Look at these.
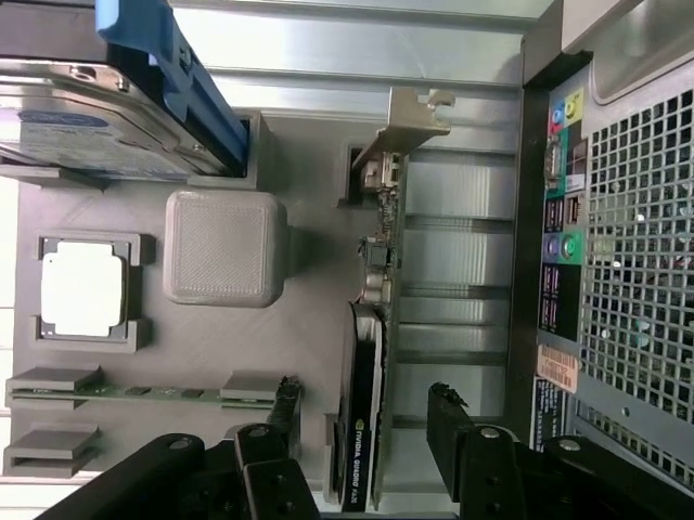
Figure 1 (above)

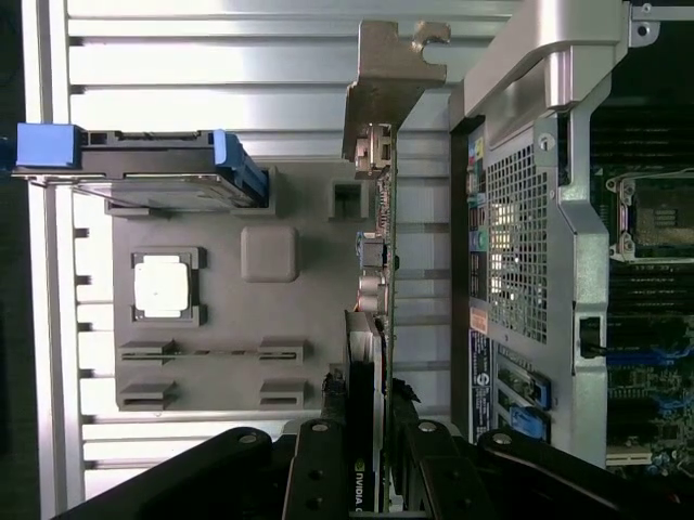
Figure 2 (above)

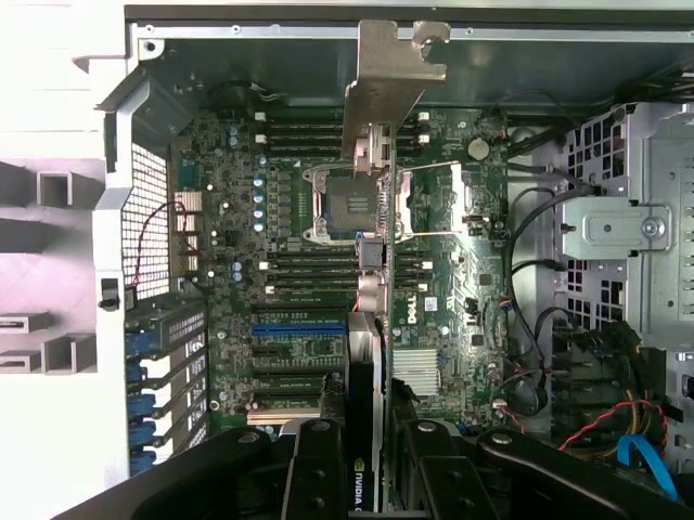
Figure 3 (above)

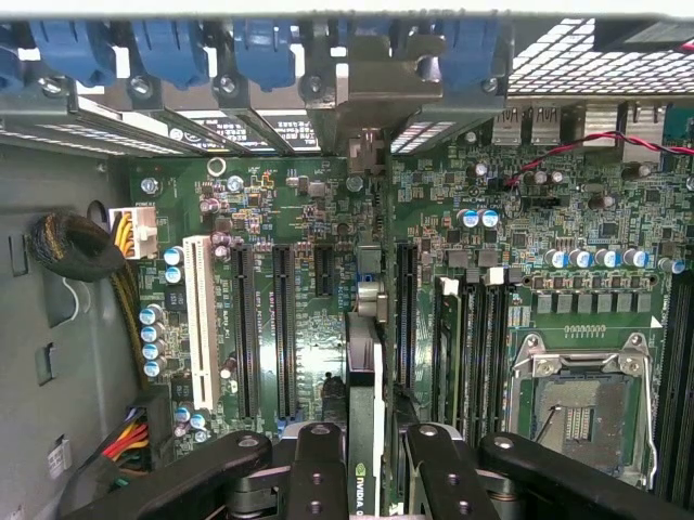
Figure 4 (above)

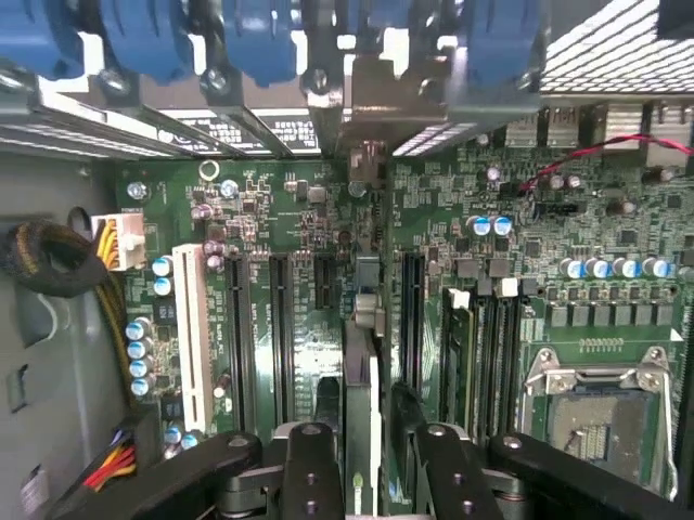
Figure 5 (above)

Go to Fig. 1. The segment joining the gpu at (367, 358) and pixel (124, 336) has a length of 14.1 cm.
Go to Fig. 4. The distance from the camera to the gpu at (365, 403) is 13.5 cm.
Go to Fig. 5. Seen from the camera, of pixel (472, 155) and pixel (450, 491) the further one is pixel (472, 155).
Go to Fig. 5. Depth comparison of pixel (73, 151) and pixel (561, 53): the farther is pixel (73, 151).
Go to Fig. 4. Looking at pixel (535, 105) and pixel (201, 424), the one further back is pixel (201, 424).
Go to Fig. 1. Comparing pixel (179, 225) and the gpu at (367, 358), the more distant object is the gpu at (367, 358).
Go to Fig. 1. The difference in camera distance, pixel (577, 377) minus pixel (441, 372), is -5.7 cm.
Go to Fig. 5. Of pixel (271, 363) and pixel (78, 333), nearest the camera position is pixel (78, 333).
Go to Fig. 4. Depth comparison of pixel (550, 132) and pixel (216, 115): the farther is pixel (550, 132).
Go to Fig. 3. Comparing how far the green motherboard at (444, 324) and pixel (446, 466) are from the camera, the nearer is pixel (446, 466).
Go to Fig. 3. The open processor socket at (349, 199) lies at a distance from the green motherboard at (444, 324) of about 14.8 cm.
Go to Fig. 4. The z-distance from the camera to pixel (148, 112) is 10.3 cm.
